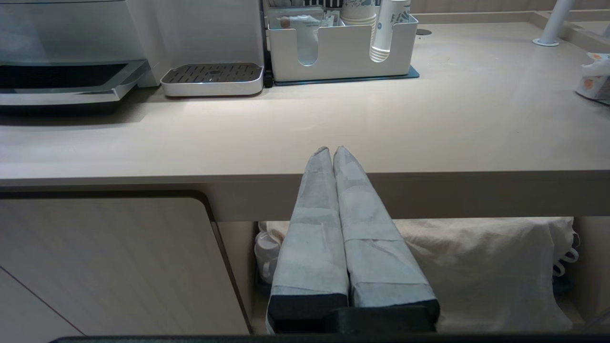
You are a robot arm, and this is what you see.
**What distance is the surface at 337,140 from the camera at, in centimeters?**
46.2

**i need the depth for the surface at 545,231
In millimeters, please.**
678

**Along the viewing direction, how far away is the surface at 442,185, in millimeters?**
417

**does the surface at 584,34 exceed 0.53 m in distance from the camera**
Yep.

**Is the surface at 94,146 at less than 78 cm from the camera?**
Yep.

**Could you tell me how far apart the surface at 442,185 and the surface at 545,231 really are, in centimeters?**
44.7

